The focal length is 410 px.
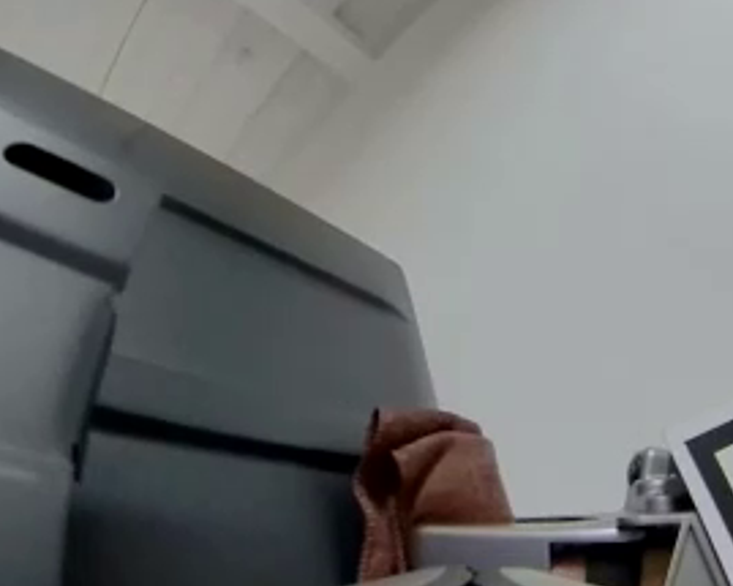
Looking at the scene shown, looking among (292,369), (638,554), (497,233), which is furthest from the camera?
(497,233)

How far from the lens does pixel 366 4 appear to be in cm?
121.5

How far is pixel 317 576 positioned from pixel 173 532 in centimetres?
6.2

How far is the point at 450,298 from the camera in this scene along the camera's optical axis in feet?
1.97

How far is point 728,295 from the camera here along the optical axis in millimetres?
304

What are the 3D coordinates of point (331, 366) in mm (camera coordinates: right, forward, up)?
(-22, 242, -43)

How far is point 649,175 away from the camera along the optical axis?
16.54 inches

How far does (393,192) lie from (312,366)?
66.3 centimetres

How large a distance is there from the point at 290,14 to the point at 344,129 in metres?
0.36

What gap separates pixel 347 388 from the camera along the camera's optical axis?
23.8 cm

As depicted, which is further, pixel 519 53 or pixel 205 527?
pixel 519 53

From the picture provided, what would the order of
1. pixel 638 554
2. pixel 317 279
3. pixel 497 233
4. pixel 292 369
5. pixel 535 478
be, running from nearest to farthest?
1. pixel 638 554
2. pixel 292 369
3. pixel 317 279
4. pixel 535 478
5. pixel 497 233

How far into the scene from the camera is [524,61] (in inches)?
27.14

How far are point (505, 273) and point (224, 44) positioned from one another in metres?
1.26

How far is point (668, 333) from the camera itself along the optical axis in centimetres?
33.9

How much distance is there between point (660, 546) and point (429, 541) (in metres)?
0.10

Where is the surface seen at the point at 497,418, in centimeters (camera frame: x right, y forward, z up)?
(15.6, 45.9, -14.9)

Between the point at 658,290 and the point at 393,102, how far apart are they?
2.736 ft

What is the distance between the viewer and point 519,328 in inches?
19.22

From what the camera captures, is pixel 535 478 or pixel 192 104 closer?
pixel 535 478

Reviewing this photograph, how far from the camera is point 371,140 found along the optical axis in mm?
1019

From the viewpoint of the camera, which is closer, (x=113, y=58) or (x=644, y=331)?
(x=644, y=331)

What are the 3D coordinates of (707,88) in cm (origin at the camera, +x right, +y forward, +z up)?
(40.3, 39.5, 27.9)
